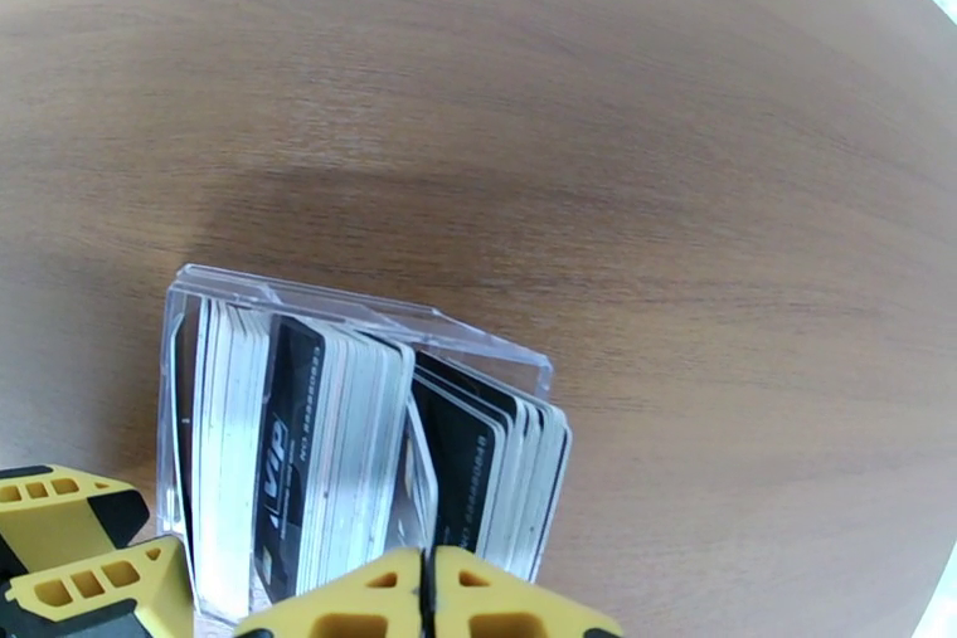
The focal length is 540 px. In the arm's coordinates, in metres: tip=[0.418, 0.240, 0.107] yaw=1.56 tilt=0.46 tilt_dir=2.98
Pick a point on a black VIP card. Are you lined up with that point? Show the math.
Black VIP card: pixel (290, 389)
Spot straight below the gripper: (449, 502)
Gap right in the picture ≈ -0.037 m
Gap up in the picture ≈ 0.024 m
Picture right, in the arm's axes = (cos(yaw), sin(yaw)) = (cos(1.56), sin(1.56)) = (0.011, 1.000)
Picture up, in the arm's axes = (-sin(yaw), cos(yaw)) = (-1.000, 0.011)
Move = gap right × picture right + gap up × picture up = -0.037 × (0.011, 1.000) + 0.024 × (-1.000, 0.011) = (-0.024, -0.037) m
New position = tip + move = (0.418, 0.240) + (-0.024, -0.037) = (0.394, 0.203) m
Distance to move = √((-0.024)² + (-0.037)²) = 0.044 m
Lined up (within 0.02 m)? 0.044 ≥ 0.02, so no
